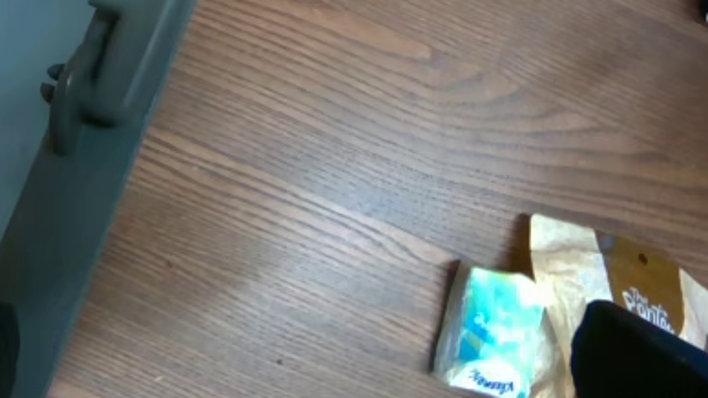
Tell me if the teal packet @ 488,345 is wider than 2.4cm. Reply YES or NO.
YES

